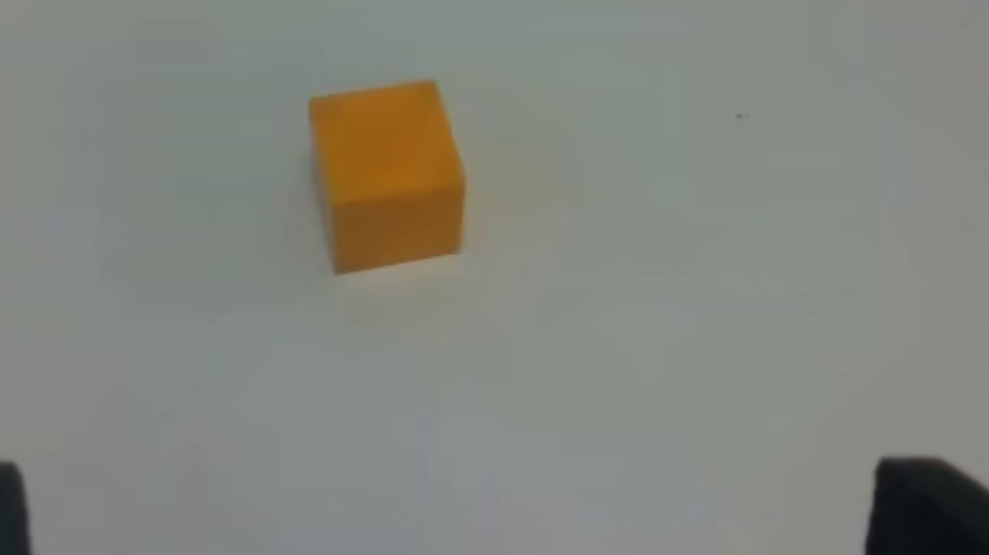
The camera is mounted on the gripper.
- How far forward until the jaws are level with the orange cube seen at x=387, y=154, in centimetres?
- 25.7 centimetres along the approach axis.
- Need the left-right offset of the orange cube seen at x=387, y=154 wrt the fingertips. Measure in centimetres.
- 1.3 centimetres left to line up with the orange cube seen at x=387, y=154.
